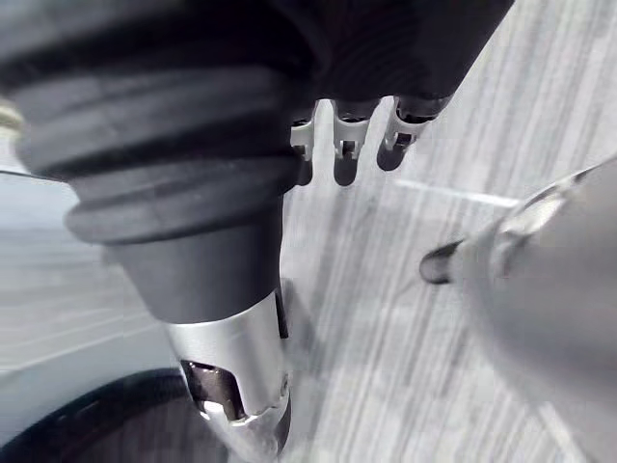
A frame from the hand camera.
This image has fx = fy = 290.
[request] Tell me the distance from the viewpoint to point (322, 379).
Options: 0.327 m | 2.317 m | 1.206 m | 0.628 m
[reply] 0.628 m
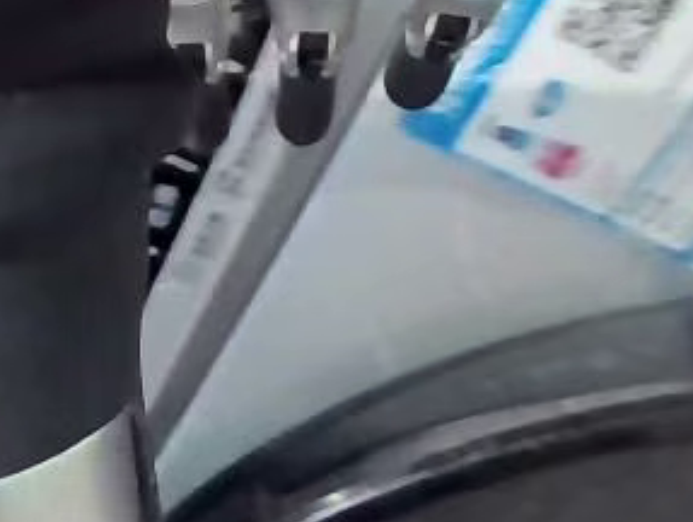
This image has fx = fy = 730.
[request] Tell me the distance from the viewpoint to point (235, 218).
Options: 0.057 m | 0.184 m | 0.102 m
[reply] 0.184 m
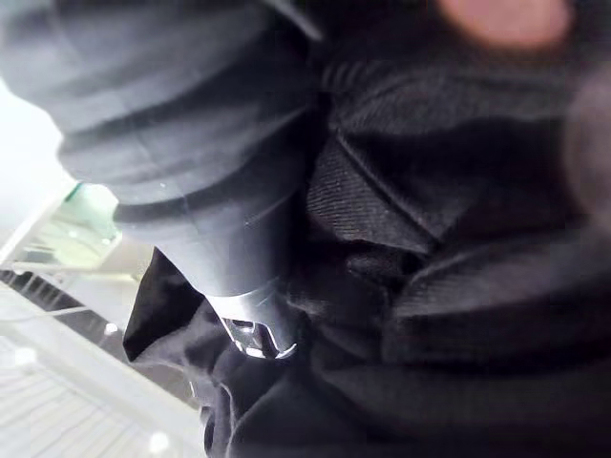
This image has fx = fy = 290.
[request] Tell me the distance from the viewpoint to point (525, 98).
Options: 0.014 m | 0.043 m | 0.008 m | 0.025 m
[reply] 0.043 m
